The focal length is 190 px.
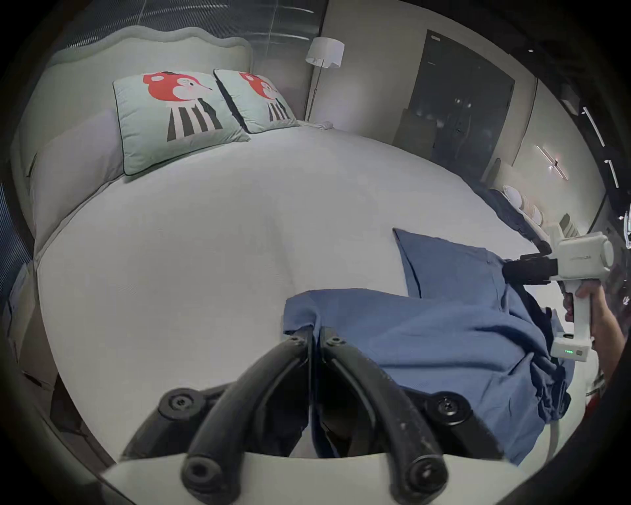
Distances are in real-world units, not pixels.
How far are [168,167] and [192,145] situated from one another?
0.092 m

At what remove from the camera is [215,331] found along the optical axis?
0.131m

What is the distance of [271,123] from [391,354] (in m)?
0.921

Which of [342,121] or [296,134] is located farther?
[342,121]

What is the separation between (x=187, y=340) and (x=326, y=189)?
0.310 m

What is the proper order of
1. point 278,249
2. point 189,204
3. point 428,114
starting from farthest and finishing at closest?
point 428,114
point 189,204
point 278,249

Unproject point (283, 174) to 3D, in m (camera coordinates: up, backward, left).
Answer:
(0.159, -0.354, 0.065)

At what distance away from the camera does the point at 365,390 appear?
5.9 centimetres

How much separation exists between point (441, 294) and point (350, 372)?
0.178m

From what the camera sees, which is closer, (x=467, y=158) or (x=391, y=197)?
(x=391, y=197)

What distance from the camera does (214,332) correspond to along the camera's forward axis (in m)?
0.130

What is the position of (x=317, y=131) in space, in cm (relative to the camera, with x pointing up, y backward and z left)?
(63.5, -84.6, -1.0)

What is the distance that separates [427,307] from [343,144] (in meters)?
0.732

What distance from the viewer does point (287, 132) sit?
711mm

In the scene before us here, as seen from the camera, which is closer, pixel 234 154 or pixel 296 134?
pixel 234 154

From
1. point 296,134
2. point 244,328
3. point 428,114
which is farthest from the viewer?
point 428,114

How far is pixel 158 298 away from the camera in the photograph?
13.6 cm

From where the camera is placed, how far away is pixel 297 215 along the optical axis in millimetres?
256

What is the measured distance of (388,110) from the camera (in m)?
1.909

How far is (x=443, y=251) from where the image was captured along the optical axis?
0.247 metres

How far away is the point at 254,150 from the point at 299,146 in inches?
6.23

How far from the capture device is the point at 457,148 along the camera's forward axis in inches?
74.63

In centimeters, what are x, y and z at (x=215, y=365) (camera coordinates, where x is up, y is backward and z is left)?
(-8.4, -11.2, 7.6)
